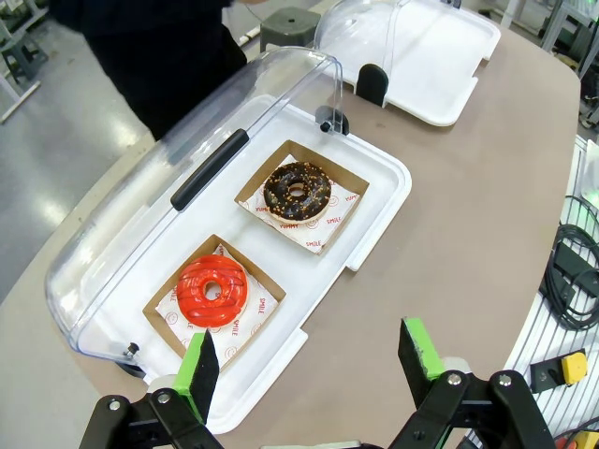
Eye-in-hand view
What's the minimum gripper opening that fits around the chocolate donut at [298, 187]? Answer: 3.5 inches
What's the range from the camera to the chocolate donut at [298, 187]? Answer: 18.3 inches
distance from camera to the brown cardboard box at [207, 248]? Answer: 17.2 inches
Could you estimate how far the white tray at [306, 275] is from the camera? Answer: 17.3 inches
